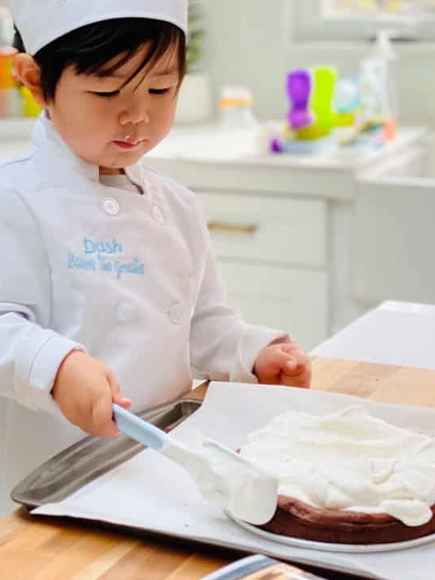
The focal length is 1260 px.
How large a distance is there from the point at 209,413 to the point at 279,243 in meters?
1.48

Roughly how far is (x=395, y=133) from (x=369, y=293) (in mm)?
513

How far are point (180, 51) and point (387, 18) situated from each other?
2119 mm

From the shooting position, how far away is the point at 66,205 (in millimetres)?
1180

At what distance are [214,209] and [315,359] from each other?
1.31m

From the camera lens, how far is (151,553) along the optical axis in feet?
2.95

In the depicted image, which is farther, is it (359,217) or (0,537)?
(359,217)

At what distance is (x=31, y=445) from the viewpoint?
1198 millimetres

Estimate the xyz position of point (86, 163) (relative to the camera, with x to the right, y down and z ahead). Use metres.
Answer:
(-0.13, -0.12, 1.21)

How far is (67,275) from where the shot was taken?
116cm

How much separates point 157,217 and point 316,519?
17.9 inches

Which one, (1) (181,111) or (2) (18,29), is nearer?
(2) (18,29)

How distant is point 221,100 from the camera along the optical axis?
320 cm

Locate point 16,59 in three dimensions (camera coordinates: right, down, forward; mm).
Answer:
(-183, -210, 1153)

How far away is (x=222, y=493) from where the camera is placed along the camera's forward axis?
912mm

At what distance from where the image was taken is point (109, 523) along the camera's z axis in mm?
927

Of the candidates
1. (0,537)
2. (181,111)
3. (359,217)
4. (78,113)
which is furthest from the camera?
(181,111)

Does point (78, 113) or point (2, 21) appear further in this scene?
point (2, 21)

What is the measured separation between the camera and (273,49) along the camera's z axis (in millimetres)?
3251

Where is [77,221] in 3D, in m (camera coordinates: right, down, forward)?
(-0.13, -0.06, 1.18)

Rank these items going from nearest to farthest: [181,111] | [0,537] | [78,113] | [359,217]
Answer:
[0,537] → [78,113] → [359,217] → [181,111]

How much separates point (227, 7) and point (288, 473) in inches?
98.4

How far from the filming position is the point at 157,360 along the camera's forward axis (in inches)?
48.0
